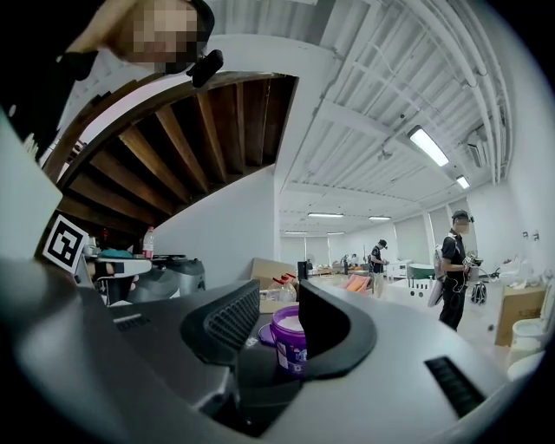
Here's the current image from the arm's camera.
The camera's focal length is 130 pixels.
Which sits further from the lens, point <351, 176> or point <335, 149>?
point <351, 176>
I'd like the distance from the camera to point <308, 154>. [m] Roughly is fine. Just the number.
1.9
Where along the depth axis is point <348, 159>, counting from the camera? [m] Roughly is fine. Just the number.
1.9
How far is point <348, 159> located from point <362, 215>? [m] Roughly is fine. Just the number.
3.3
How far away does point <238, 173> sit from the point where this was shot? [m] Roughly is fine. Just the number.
1.7
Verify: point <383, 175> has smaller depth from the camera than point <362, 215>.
yes
